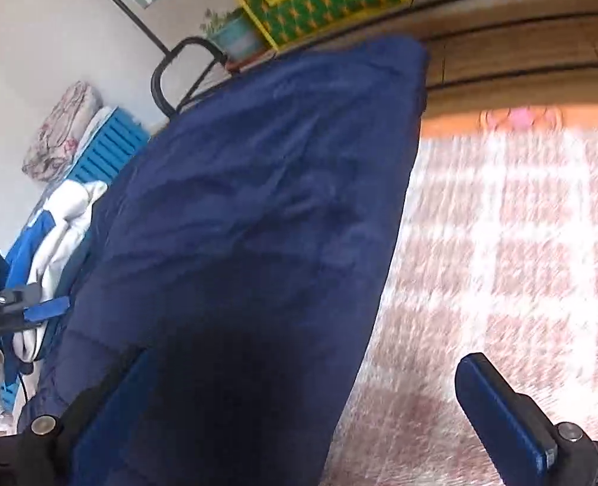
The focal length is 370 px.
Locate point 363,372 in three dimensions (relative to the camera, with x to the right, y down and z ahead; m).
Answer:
(0.030, 0.060, 0.161)

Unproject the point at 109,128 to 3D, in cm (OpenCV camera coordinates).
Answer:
(-112.4, -68.0, 187.9)

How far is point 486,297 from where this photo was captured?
0.460ft

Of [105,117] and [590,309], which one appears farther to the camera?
[105,117]

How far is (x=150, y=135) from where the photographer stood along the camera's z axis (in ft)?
6.896

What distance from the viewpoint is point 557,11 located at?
610 millimetres

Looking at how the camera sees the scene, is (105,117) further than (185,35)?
Yes

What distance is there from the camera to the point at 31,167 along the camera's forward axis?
1.929 meters

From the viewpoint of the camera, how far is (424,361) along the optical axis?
0.145m

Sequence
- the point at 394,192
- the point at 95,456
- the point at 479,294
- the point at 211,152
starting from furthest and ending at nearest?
the point at 211,152 → the point at 394,192 → the point at 479,294 → the point at 95,456

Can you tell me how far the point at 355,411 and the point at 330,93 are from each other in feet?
0.624

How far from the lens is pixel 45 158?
5.781 feet

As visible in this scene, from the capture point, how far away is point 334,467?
0.471 feet

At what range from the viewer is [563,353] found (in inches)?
4.19

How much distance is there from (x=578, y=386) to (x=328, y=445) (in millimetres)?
108

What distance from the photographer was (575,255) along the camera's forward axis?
0.121 meters

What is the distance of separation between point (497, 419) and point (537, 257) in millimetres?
86

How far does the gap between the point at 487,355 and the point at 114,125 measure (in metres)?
2.254

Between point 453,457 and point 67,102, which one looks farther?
point 67,102

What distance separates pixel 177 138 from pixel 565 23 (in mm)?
920

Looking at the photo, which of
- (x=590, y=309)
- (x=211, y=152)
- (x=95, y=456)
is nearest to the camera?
(x=95, y=456)

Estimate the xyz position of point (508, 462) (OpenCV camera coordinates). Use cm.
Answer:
(5.2, 5.4, 6.7)

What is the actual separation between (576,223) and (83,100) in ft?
7.558
